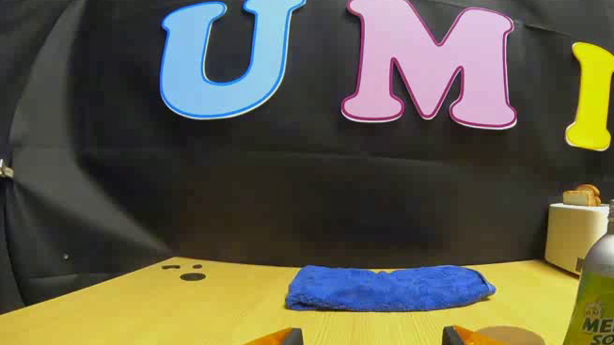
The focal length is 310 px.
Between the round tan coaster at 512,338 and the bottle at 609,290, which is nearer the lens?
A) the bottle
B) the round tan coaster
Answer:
A
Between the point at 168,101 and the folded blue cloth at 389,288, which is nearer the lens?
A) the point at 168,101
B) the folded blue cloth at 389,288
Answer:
B
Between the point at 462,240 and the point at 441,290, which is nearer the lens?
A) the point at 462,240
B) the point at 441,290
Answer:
B
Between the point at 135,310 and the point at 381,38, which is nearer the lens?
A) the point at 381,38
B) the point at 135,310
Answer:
B
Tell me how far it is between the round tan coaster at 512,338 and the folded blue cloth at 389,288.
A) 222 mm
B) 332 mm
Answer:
A
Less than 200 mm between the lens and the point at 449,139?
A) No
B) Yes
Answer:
A
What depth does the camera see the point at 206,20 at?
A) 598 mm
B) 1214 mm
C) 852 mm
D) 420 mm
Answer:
A
